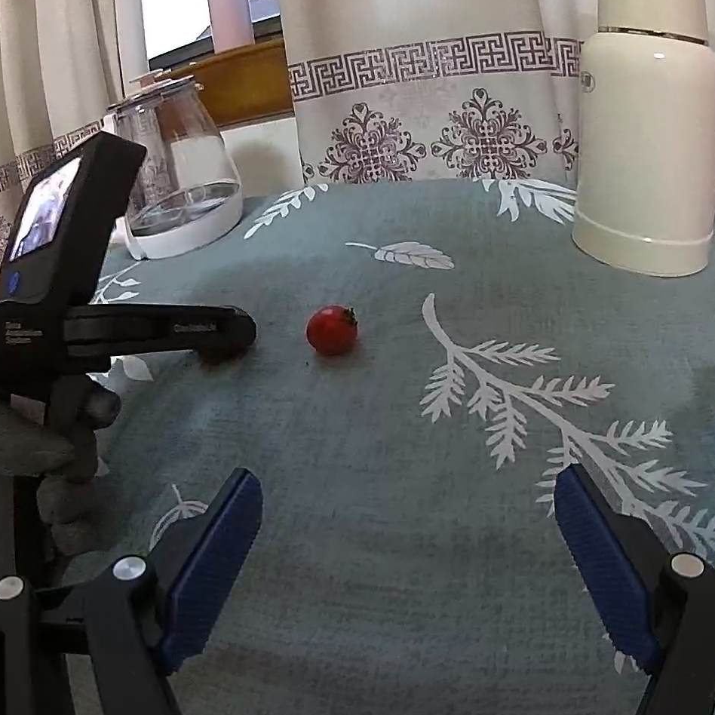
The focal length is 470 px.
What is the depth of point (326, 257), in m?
0.381
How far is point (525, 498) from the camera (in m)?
0.175
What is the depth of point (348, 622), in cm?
14.0
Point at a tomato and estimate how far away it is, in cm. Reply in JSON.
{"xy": [332, 330], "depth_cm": 26.3}
